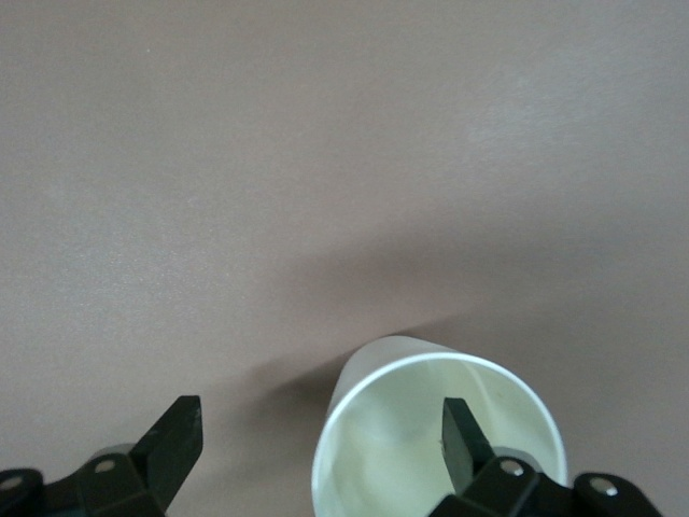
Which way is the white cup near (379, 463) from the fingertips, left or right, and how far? 2.5 centimeters to the right.
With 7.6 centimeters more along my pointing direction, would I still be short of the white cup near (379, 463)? Nope.
